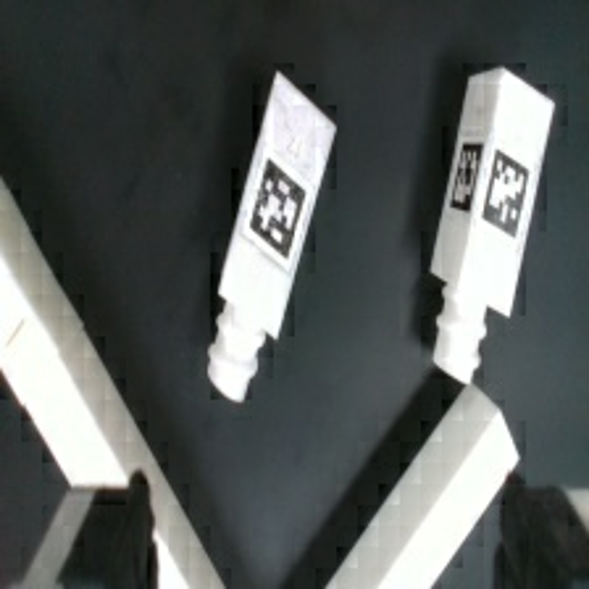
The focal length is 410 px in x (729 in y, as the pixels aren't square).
farthest of the leg at (277, 198) and the spot at (372, 159) ... The spot at (372, 159).
direct distance the leg at (277, 198)–the spot at (361, 314) ... 6.7cm.
Euclidean the spot at (185, 548)–the spot at (306, 85) ... 14.5cm.
